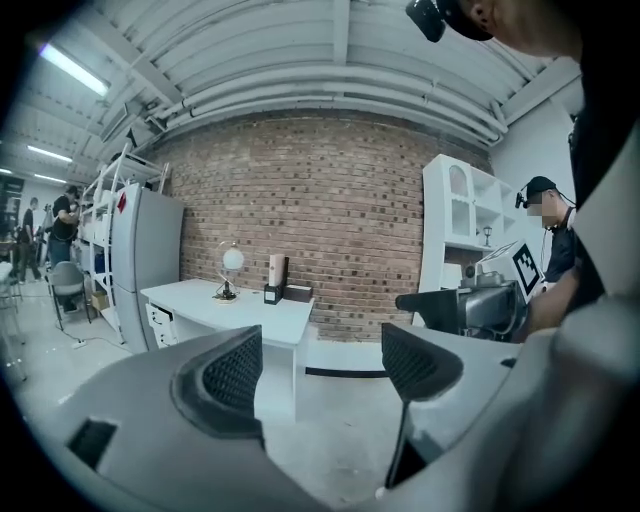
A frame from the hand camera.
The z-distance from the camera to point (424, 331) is 0.063 metres.
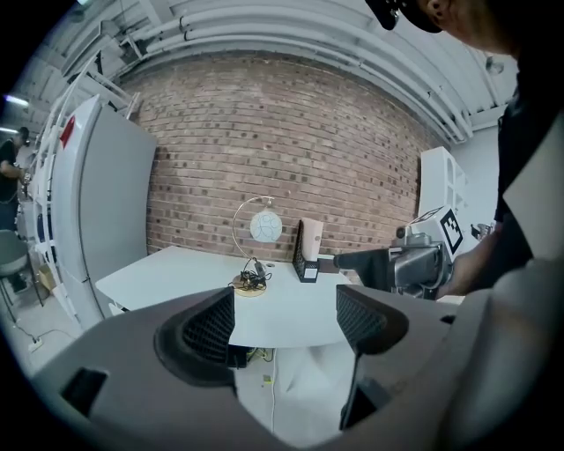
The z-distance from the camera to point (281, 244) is 0.887 metres.
